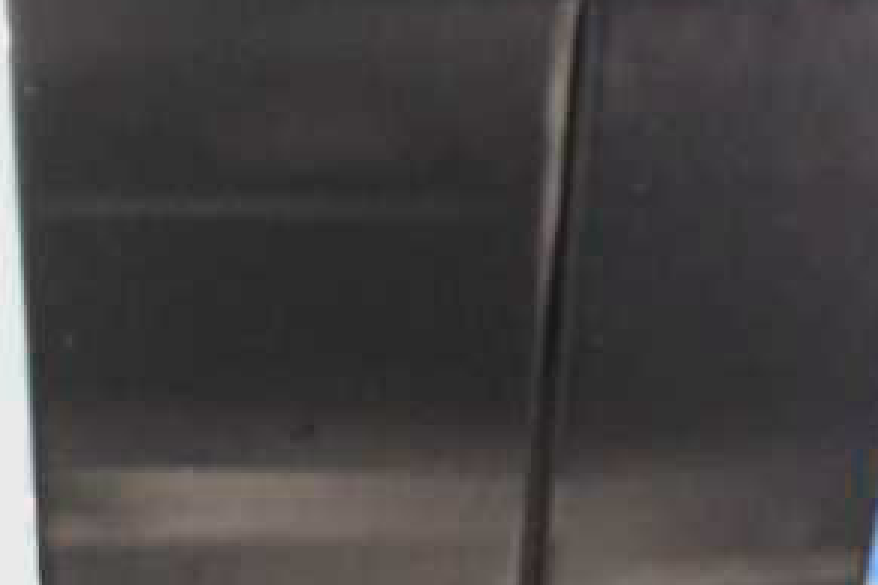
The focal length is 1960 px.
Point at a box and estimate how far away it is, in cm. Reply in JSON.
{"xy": [294, 31], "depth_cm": 9.6}
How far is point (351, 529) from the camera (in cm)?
11.1
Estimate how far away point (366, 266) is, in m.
0.103
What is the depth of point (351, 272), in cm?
10.3
